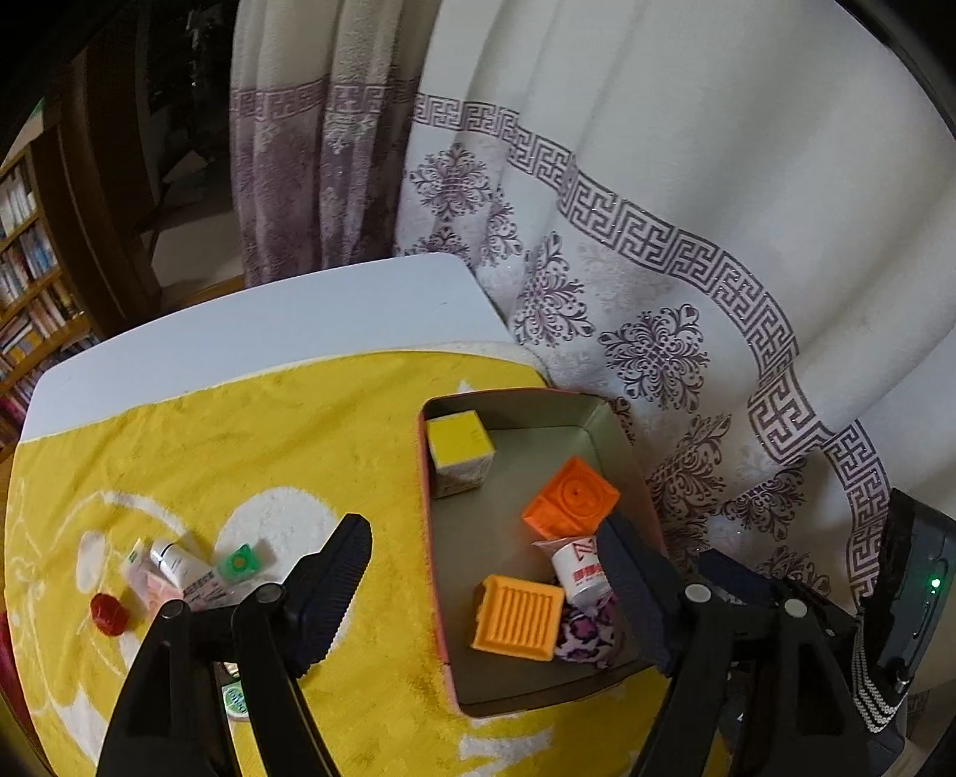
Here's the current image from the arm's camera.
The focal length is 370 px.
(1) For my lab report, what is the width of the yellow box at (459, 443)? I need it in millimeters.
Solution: Looks like 48 mm.
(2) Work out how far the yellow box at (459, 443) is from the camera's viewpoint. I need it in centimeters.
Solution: Maybe 28 cm.
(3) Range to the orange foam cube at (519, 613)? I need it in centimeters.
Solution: Maybe 22 cm.
